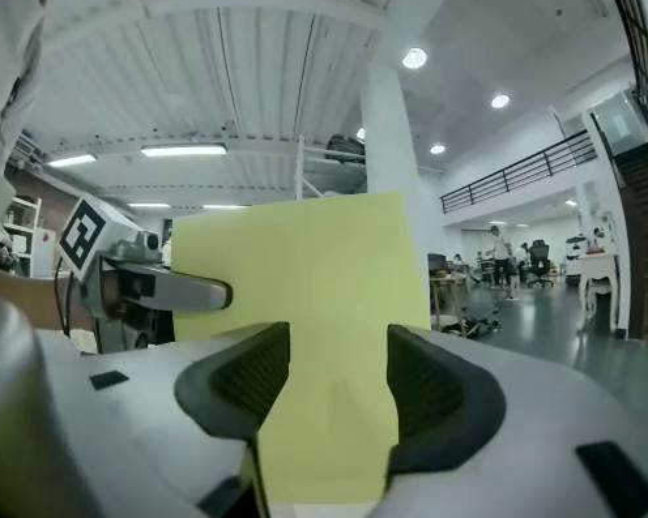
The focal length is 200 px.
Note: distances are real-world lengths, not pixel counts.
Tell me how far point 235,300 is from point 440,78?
632.3cm

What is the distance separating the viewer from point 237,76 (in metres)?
1.351

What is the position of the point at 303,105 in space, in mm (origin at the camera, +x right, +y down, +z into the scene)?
(-254, -1696, 1798)

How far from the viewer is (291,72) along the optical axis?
53.24 inches

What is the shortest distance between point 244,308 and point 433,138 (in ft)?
26.476

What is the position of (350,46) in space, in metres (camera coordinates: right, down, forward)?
(0.191, -1.728, 1.057)

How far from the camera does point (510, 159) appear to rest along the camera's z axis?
13.531ft

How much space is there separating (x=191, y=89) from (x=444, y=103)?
6.376 meters

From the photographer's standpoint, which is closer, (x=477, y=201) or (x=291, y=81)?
(x=291, y=81)

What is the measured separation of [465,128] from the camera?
4935mm

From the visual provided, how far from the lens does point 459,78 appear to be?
3.141 meters

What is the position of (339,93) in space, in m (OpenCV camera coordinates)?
(0.133, -1.708, 1.616)

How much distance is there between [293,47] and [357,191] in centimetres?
141.9

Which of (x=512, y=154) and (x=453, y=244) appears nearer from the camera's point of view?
(x=512, y=154)

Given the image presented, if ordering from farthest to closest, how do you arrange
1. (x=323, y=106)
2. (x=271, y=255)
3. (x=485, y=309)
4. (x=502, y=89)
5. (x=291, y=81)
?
(x=502, y=89) > (x=485, y=309) > (x=323, y=106) > (x=291, y=81) > (x=271, y=255)

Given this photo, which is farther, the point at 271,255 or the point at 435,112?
the point at 435,112

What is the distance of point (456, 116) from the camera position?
4519 millimetres

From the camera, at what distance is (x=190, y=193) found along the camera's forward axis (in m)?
4.130

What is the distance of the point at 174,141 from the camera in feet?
7.336

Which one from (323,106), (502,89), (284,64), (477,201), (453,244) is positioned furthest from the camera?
(453,244)

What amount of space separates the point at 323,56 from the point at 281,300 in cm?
203.7

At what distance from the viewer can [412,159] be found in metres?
1.047

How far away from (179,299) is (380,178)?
1.115 metres
